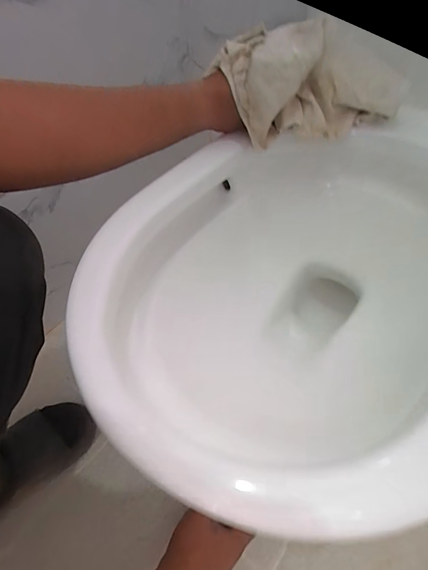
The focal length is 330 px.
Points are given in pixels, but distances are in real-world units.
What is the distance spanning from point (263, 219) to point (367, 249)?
0.469 feet

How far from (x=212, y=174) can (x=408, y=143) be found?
0.711 ft

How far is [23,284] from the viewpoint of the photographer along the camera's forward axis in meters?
0.34

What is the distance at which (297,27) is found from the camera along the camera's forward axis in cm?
32.7

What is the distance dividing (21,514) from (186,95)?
615mm

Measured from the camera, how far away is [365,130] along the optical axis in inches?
14.13

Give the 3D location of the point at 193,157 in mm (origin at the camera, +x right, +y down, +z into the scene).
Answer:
(-22, -139, 356)

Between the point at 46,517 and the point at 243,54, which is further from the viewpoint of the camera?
the point at 46,517

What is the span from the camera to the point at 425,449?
0.561 ft

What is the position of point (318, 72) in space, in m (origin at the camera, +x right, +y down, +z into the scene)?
(0.108, -0.219, 0.335)

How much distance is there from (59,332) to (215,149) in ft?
1.64

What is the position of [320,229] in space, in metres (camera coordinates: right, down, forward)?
(0.142, -0.074, 0.436)

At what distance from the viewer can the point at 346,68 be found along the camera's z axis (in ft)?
1.09

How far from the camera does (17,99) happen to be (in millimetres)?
268

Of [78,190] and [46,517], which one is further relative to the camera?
[78,190]

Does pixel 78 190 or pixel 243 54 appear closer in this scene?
pixel 243 54

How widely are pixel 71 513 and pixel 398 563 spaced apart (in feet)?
1.49

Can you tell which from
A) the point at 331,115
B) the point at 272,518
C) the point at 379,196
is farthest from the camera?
the point at 379,196

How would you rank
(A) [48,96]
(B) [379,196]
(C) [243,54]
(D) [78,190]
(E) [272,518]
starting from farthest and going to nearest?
1. (D) [78,190]
2. (B) [379,196]
3. (C) [243,54]
4. (A) [48,96]
5. (E) [272,518]

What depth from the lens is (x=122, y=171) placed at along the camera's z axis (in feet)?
1.97

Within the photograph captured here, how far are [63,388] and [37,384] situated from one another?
4.9cm

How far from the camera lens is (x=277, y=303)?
0.49m

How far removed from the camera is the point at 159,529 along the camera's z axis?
18.35 inches
